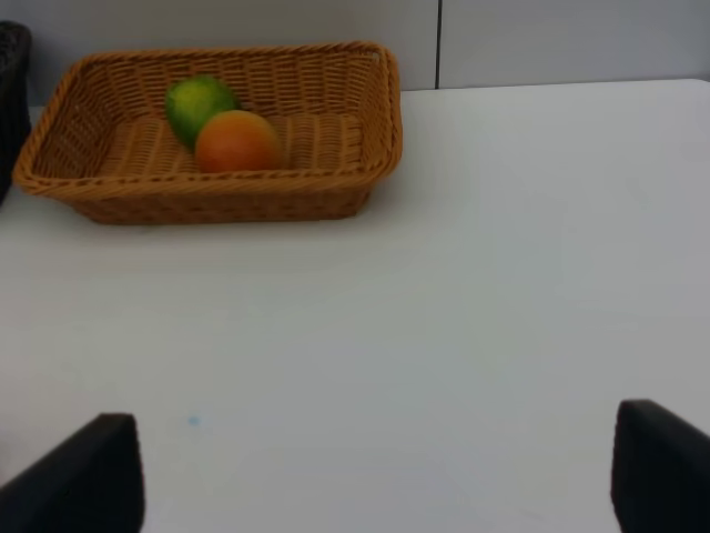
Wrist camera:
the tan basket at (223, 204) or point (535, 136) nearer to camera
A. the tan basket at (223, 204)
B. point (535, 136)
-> A.
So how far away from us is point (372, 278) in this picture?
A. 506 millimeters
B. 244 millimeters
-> A.
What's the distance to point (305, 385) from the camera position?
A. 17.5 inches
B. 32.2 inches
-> A.
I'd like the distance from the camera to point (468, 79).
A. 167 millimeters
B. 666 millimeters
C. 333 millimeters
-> B.
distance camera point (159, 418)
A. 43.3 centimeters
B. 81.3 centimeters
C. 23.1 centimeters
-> A.
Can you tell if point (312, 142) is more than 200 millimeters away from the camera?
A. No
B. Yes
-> B.
